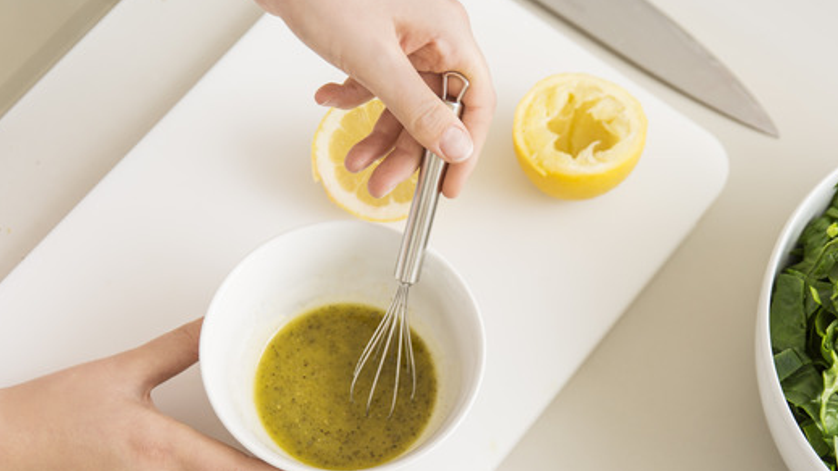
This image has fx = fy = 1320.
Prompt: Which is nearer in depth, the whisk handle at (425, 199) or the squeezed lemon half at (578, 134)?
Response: whisk handle

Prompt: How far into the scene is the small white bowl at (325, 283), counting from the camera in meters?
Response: 0.624

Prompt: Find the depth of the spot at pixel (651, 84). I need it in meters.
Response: 0.726

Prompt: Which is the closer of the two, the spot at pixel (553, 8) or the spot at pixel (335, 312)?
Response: spot at pixel (335, 312)

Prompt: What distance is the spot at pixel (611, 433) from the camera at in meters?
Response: 0.666

